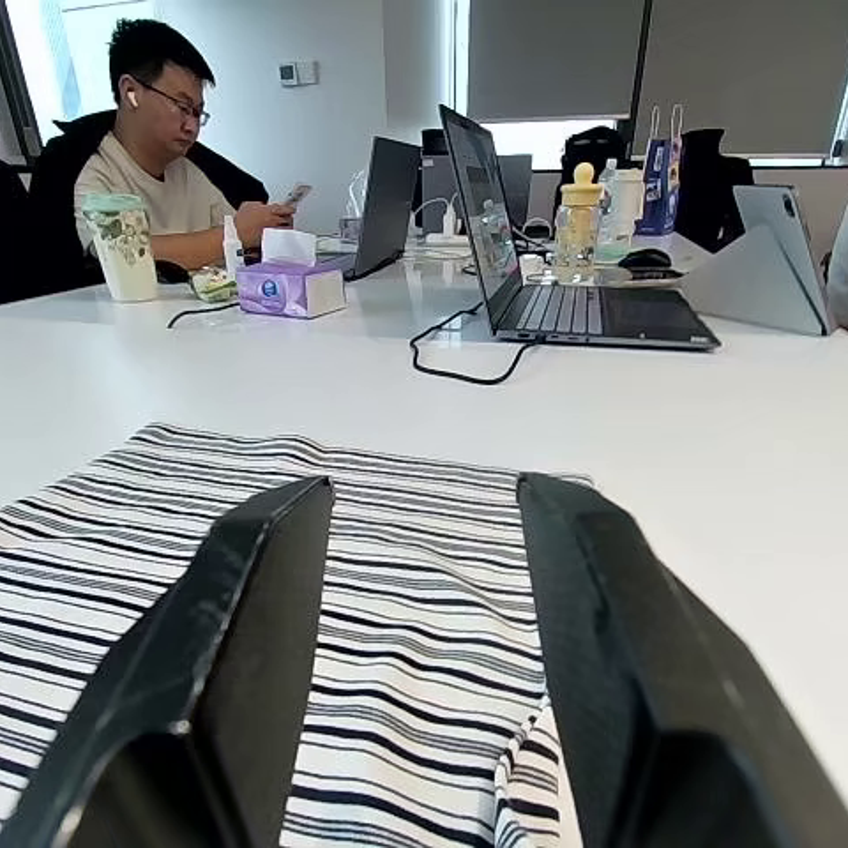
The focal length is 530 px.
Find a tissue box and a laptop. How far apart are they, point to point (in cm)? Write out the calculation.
Tissue box: at (271, 287), depth ≈ 75.8 cm
Laptop: at (527, 313), depth ≈ 72.9 cm
Gap across the image ≈ 36.0 cm
Depth gap = 75.8 - 72.9 = 2.9 cm
Total distance = √(gap across the image² + depth gap²) = √(36.0² + 2.9²) = 36.1 cm
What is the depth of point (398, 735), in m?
0.185
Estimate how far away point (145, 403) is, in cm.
47.1
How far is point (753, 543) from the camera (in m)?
0.288
